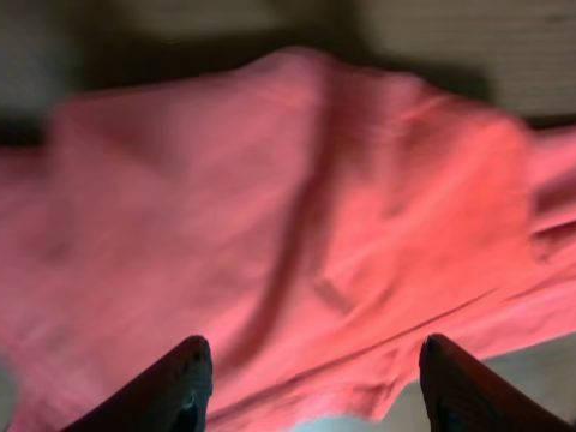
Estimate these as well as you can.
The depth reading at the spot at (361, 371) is 9 inches.
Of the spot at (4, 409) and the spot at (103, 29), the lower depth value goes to the spot at (103, 29).
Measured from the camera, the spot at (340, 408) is 10 inches away.
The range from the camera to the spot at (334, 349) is 8 inches.
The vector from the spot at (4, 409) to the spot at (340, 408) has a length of 7 inches.
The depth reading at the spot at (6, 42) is 5 inches.
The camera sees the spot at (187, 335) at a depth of 7 inches.
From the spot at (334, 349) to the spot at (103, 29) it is 7 inches.
